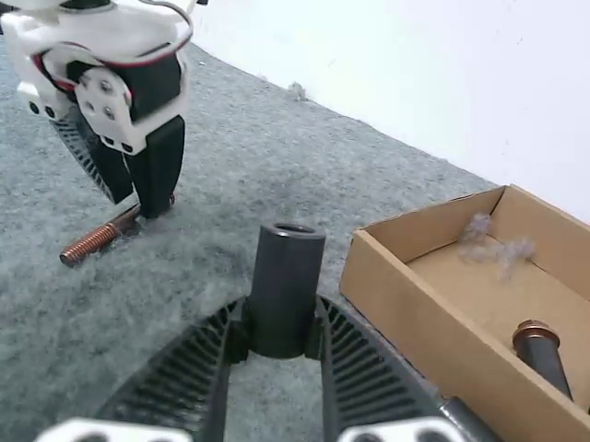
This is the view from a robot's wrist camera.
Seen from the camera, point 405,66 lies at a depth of 43.7 cm.
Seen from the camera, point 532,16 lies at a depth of 35.5 cm.
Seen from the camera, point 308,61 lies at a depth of 50.8 cm.
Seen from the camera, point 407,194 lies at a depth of 35.5 cm.
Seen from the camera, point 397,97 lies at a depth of 45.4 cm.
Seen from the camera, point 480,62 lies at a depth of 39.2 cm.
